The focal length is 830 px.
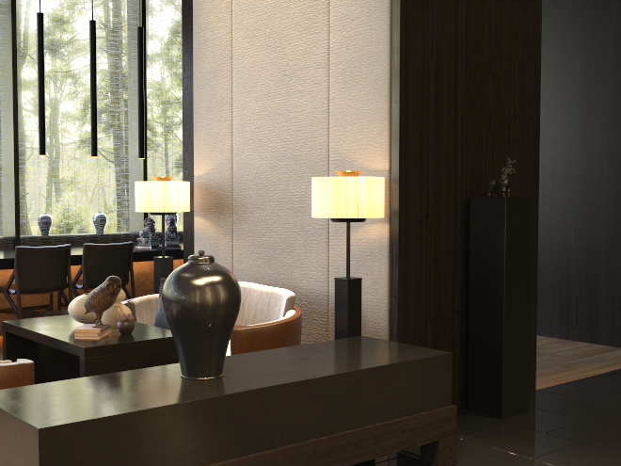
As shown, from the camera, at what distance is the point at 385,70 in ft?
14.7

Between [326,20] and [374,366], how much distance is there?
7.41 feet

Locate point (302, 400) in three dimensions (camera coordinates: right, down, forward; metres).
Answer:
(-0.03, 0.64, 3.19)

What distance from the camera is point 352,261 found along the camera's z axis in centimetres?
471

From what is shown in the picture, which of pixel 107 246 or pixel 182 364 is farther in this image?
pixel 107 246

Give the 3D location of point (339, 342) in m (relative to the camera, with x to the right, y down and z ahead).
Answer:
(0.14, 0.53, 4.01)

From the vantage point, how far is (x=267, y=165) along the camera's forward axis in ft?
17.3

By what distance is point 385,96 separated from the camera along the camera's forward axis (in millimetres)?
4489

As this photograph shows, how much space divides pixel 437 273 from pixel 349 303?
615 mm

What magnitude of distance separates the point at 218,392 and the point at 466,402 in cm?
226

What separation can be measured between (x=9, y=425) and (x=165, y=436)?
0.51 m

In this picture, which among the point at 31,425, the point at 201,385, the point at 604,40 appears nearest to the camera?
the point at 31,425

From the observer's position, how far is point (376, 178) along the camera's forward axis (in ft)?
13.8

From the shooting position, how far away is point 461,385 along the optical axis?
4798mm

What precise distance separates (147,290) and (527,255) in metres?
4.45

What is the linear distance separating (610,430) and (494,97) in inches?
76.7

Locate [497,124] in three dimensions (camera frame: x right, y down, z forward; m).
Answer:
(1.09, -0.63, 4.92)

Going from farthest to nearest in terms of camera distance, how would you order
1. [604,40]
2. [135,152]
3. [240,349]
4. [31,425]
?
1. [135,152]
2. [604,40]
3. [240,349]
4. [31,425]

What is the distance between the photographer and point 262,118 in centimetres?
530

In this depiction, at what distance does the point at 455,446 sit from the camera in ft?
12.4

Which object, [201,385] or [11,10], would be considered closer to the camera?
[201,385]

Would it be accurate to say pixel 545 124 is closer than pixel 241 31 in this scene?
No

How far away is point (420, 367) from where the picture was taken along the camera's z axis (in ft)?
11.9
